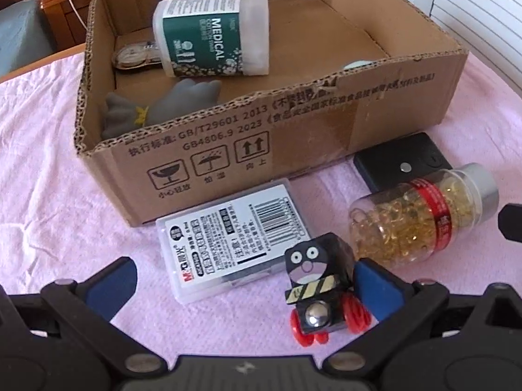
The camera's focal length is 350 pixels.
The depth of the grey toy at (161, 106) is 0.202 m.
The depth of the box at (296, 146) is 0.202 m.
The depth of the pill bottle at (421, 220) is 0.159 m.
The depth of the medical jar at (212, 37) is 0.230 m.
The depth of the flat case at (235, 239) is 0.195 m.
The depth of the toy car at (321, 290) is 0.125 m.
